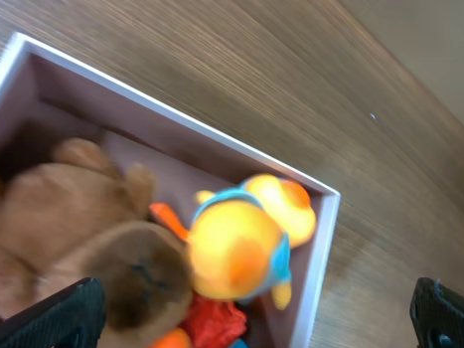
Still short of the container at 51,99 after the jaws advance 0.2 meters straight ahead?
Answer:
No
Along the approach direction, how far is the brown teddy at 51,230 past the fingertips? Round it.
Answer:
About 0.04 meters
quick check: the container at 51,99 left or right of the tool tip
Answer:
Left
Tell me the up/down offset of the container at 51,99 relative to the end effector's line of sight in the wrist image. Round it.
Answer:
Up: 0.03 meters
What is the lateral distance, with direction, from the gripper tips to the brown teddy at 51,230? Round it.
Answer:
Left: 0.09 meters
